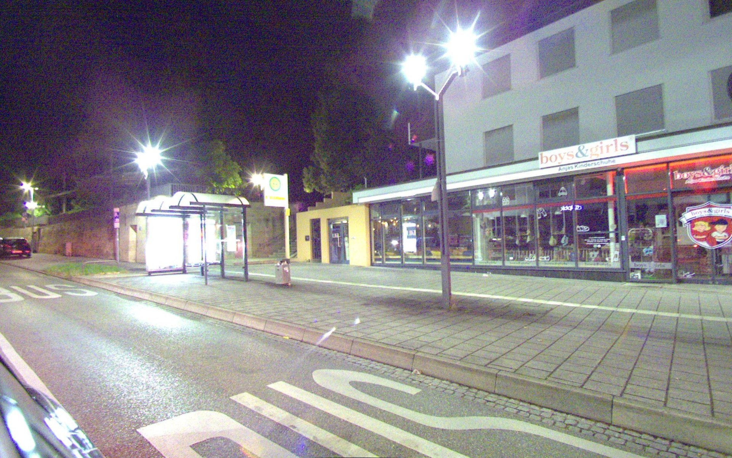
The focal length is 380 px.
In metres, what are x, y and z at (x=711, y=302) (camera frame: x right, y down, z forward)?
(6.51, 1.35, 7.04)

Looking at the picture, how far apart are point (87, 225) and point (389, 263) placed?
24080 mm

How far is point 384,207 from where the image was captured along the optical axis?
16.6 m

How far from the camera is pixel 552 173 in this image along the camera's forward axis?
10889mm

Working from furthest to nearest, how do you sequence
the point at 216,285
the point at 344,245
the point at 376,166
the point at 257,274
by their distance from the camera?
1. the point at 376,166
2. the point at 344,245
3. the point at 257,274
4. the point at 216,285

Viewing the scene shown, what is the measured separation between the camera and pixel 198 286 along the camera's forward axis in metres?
10.9

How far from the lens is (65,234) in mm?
30707

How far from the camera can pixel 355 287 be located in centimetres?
1067

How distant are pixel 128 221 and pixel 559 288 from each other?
920 inches

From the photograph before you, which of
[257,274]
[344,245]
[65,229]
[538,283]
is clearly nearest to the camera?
[538,283]

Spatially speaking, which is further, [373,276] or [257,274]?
[257,274]

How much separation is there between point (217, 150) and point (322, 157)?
8690 millimetres

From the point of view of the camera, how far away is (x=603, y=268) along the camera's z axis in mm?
10387

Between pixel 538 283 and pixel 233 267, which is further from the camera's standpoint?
pixel 233 267

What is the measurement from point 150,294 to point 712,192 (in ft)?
45.3

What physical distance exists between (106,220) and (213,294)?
69.4 feet

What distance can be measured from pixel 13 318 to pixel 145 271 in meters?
10.2

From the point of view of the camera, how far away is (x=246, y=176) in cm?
5897

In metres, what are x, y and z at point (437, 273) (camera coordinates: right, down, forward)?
(2.66, 1.54, 13.22)

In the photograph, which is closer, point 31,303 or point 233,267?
point 31,303

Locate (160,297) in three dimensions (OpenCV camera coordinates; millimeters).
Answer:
(-4838, 1642, 9194)

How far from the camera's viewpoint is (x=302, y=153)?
6175cm

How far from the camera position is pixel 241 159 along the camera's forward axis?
63771 millimetres
